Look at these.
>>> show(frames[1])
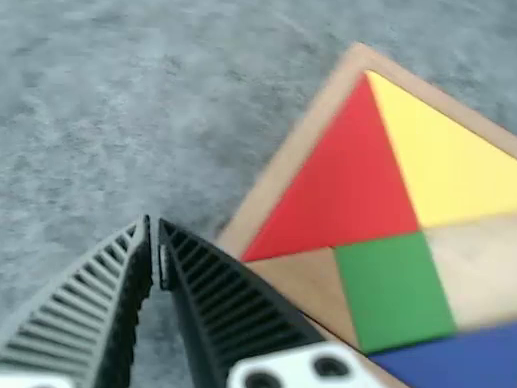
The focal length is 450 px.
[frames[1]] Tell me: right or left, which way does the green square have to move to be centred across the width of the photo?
Left.

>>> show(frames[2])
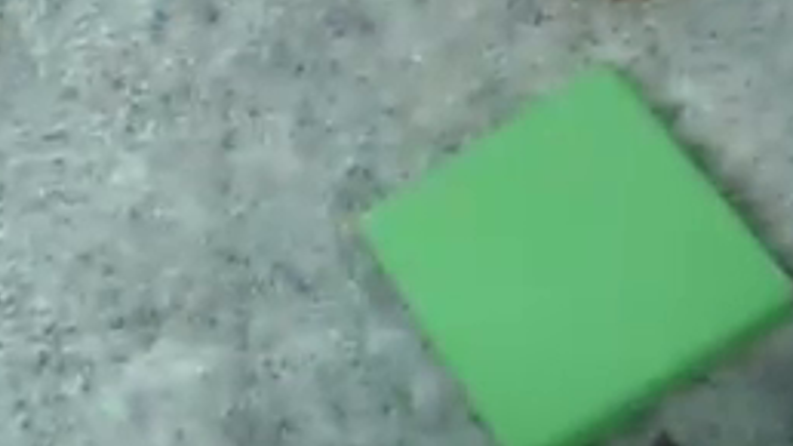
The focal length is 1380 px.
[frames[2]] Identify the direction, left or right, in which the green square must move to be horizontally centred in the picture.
Left.

